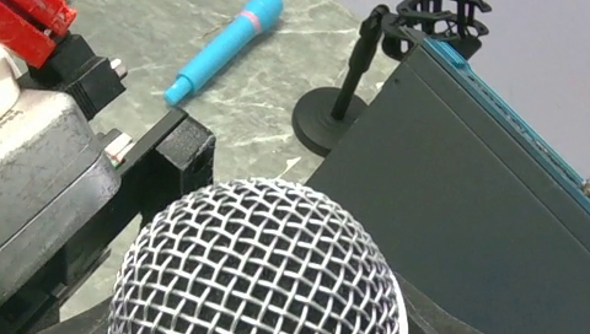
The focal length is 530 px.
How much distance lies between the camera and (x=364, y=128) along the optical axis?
41.6 cm

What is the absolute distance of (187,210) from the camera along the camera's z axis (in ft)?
0.315

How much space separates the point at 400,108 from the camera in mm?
395

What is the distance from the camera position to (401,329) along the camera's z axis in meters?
0.102

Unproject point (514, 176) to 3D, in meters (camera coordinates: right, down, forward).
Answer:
(0.144, 0.006, 0.350)

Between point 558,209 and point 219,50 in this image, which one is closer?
point 558,209

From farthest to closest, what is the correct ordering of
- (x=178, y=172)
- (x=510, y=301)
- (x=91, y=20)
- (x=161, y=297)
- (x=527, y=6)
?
(x=91, y=20), (x=527, y=6), (x=510, y=301), (x=178, y=172), (x=161, y=297)

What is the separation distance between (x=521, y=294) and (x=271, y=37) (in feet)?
1.748

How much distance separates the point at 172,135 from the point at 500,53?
0.643 metres

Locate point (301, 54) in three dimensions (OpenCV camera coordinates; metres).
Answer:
(0.009, -0.157, 0.767)

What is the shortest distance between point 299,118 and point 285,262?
23.64 inches

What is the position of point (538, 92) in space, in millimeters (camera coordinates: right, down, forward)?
(326, -98, 721)

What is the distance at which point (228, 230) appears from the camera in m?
0.093

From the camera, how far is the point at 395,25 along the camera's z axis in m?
0.515

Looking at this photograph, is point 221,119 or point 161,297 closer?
point 161,297

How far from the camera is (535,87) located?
72.0 cm

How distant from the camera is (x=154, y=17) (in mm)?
751

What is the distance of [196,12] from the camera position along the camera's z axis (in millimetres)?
772

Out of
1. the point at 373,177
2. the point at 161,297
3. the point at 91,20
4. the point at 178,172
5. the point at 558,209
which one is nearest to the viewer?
the point at 161,297

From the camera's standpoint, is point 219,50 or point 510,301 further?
point 219,50

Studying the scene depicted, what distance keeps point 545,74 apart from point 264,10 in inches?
14.92

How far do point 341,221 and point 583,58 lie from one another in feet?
2.208

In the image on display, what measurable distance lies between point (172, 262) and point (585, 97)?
71.7cm
